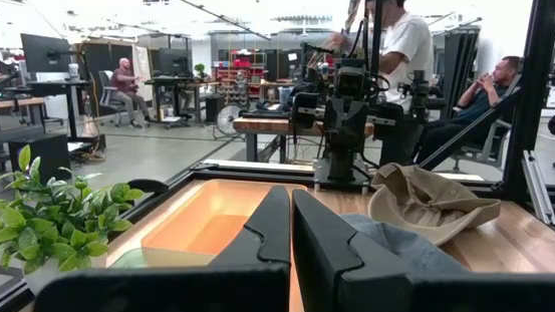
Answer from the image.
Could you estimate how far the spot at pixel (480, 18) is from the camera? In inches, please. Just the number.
169.4
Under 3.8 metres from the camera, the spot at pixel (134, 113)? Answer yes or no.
no
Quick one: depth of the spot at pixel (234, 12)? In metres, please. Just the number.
4.959
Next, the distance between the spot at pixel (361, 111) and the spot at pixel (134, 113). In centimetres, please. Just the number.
547.5
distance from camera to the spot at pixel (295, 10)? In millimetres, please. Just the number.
4902
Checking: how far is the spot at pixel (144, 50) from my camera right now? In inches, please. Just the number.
201.6
